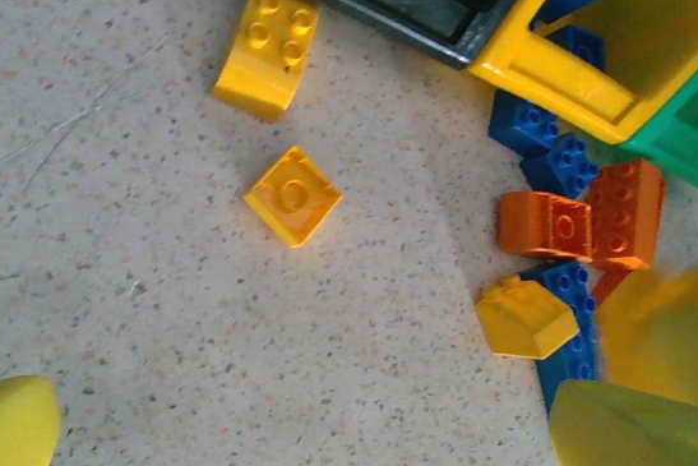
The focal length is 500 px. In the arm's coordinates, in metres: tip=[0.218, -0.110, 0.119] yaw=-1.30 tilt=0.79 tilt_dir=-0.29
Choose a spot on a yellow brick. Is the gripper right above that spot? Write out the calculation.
Yellow brick: at (527, 323)
Where the gripper would land: (166, 355)
Offset right in the image ≈ 0.166 m
Offset up in the image ≈ 0.012 m
Image right, in the arm's axes = (cos(yaw), sin(yaw)) = (cos(-1.30), sin(-1.30)) = (0.267, -0.964)
Image up, in the arm's axes = (-sin(yaw), cos(yaw)) = (0.964, 0.267)
Move = offset right · image right + offset up · image up = 0.166 · (0.267, -0.964) + 0.012 · (0.964, 0.267) = (0.056, -0.157) m
Goal = tip + move = (0.218, -0.110) + (0.056, -0.157) = (0.274, -0.267) m
Distance to move = √(0.056² + (-0.157)²) = 0.167 m
Lined up (within 0.02 m)? 0.167 ≥ 0.02, so no
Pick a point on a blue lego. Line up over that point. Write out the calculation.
Blue lego: at (521, 125)
Where the gripper would land: (166, 355)
Offset right in the image ≈ 0.181 m
Offset up in the image ≈ 0.118 m
Image right, in the arm's axes = (cos(yaw), sin(yaw)) = (cos(-1.30), sin(-1.30)) = (0.267, -0.964)
Image up, in the arm's axes = (-sin(yaw), cos(yaw)) = (0.964, 0.267)
Move = offset right · image right + offset up · image up = 0.181 · (0.267, -0.964) + 0.118 · (0.964, 0.267) = (0.162, -0.143) m
Goal = tip + move = (0.218, -0.110) + (0.162, -0.143) = (0.380, -0.253) m
Distance to move = √(0.162² + (-0.143)²) = 0.216 m
Lined up to begin with (within 0.02 m)? 0.216 ≥ 0.02, so no
